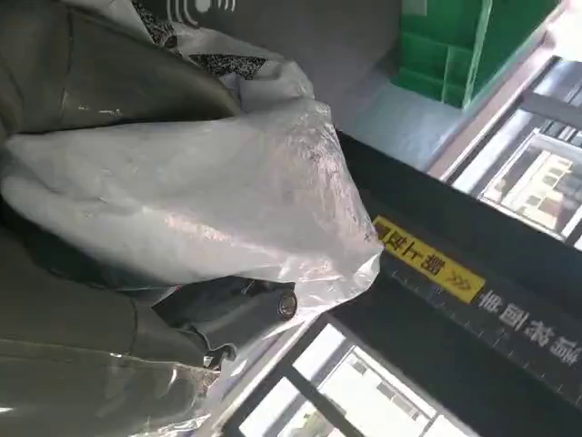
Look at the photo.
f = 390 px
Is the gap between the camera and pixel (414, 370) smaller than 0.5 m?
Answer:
Yes
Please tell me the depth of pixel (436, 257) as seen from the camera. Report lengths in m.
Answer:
0.303 m
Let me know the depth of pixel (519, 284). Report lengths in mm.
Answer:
280 mm
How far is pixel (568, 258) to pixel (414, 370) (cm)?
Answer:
13.2 cm
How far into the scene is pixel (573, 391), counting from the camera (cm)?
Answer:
24.2 cm
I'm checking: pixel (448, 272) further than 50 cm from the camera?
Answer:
No
